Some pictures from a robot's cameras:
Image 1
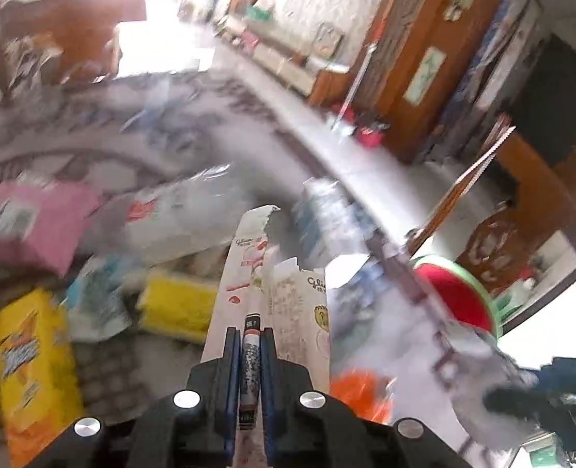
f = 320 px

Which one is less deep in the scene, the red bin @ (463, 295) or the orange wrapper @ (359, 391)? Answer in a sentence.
Between the red bin @ (463, 295) and the orange wrapper @ (359, 391), the one more in the foreground is the orange wrapper.
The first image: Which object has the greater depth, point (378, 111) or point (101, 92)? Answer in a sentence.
Given point (378, 111) and point (101, 92), the farther one from the lens is point (378, 111).
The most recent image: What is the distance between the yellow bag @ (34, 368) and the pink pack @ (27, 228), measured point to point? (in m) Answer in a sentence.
In the real scene, the yellow bag @ (34, 368) and the pink pack @ (27, 228) are separated by 0.115 m, point to point.
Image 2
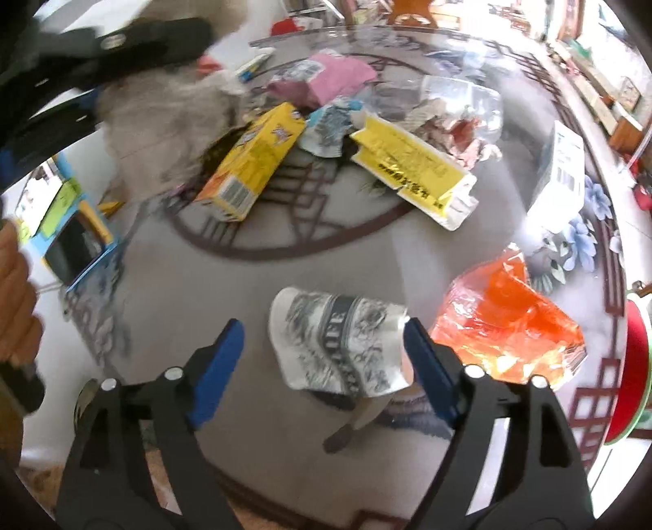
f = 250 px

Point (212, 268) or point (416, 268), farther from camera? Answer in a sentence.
Comparing point (416, 268) and point (212, 268), the more distant object is point (212, 268).
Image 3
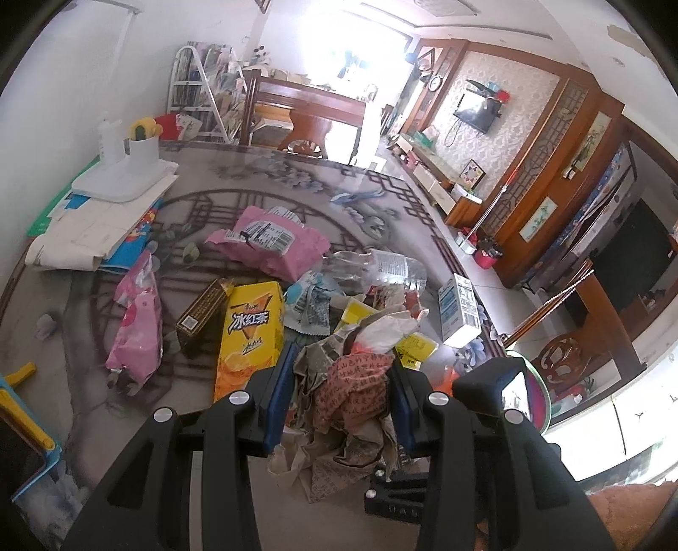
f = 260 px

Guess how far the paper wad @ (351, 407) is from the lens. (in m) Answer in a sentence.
Measured from the camera, the paper wad @ (351, 407) is 0.093 m away.
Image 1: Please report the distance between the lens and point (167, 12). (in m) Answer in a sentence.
By my estimate, point (167, 12) is 0.510 m from the camera.
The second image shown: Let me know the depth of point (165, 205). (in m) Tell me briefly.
The distance from the camera to point (165, 205) is 0.291 m.
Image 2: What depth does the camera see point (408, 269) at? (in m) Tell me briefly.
Point (408, 269) lies at roughly 0.185 m from the camera.
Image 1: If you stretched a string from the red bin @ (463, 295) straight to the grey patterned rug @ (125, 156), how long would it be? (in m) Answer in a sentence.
A string stretched from the red bin @ (463, 295) to the grey patterned rug @ (125, 156) would measure 0.664 m.
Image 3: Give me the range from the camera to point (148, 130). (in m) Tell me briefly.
The camera sees point (148, 130) at a depth of 0.291 m.
